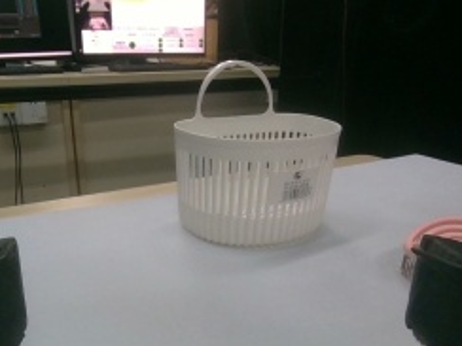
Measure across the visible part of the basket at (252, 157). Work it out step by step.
Actual size ≈ 14.3 cm
Opposite edges: (175, 141), (329, 171)
Size in pixels = √((329 - 175)² + (171 - 141)²) = 157 px
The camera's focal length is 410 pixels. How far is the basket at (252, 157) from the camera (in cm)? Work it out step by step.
Depth = focal length · actual size / size in pixels = 410 · 14.3 / 157 = 37.3 cm
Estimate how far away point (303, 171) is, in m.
0.353
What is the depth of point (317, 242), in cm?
39.0
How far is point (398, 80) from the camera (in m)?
1.054
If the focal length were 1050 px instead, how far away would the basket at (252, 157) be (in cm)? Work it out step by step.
Depth = focal length · actual size / size in pixels = 1050 · 14.3 / 157 = 95.6 cm
